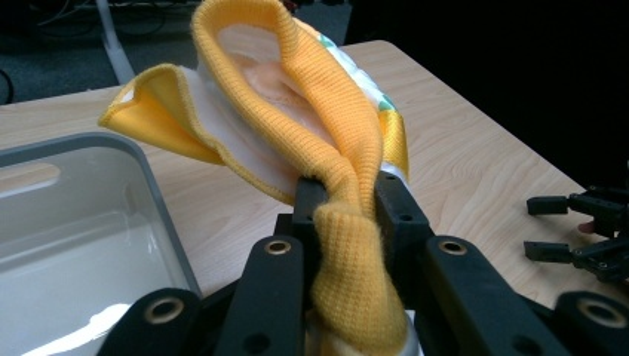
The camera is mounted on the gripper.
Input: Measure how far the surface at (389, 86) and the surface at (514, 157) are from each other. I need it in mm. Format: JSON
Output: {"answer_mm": 216}
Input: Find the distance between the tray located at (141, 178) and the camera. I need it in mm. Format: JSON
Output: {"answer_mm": 241}
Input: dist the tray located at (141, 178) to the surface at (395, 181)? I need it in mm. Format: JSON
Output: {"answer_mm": 211}
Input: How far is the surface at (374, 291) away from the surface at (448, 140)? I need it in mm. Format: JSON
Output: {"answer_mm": 441}
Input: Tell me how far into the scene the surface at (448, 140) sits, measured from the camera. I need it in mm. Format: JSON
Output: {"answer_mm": 466}
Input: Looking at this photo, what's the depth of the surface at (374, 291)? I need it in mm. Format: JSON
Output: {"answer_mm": 71}
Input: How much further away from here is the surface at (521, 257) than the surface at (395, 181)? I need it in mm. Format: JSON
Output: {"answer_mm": 259}
